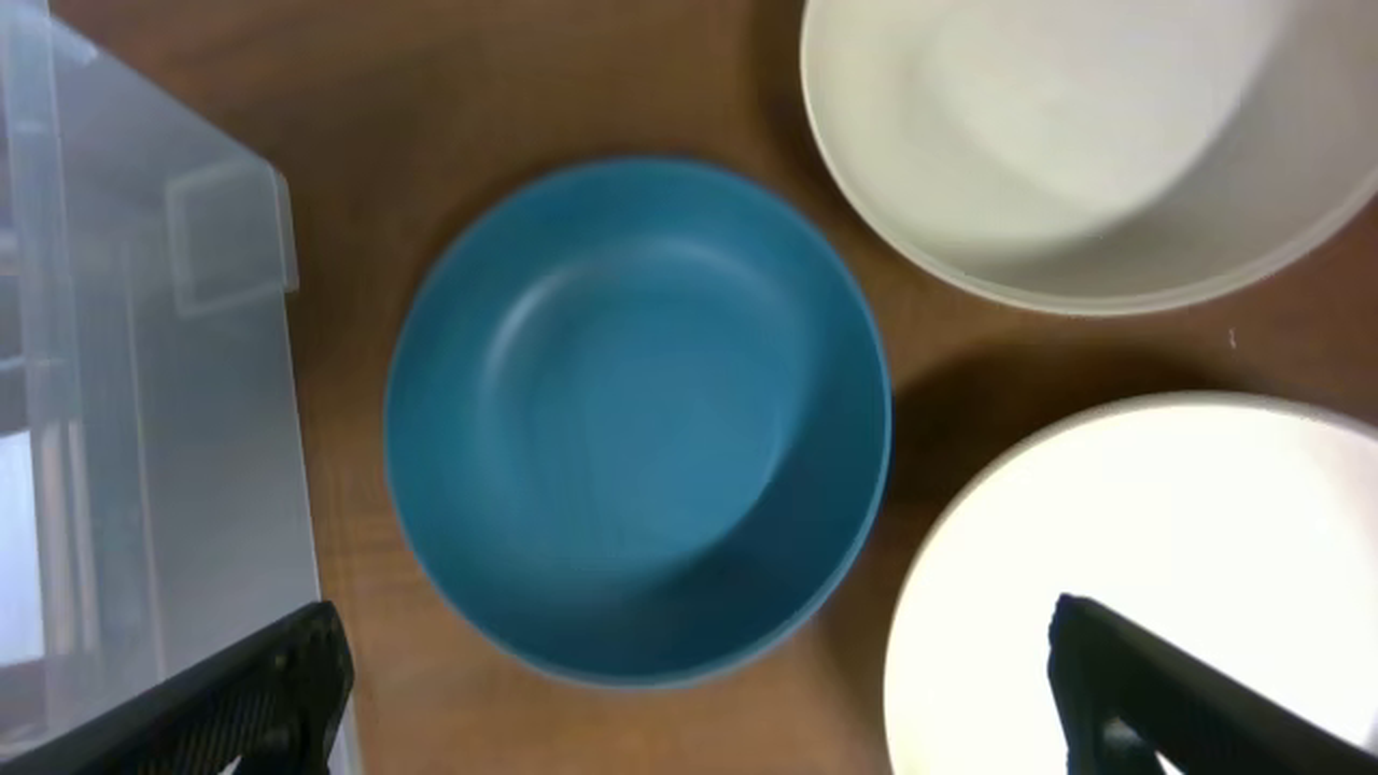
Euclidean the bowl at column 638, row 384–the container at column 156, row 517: 191 millimeters
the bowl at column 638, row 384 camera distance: 315 millimeters
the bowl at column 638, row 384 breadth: 200 millimeters
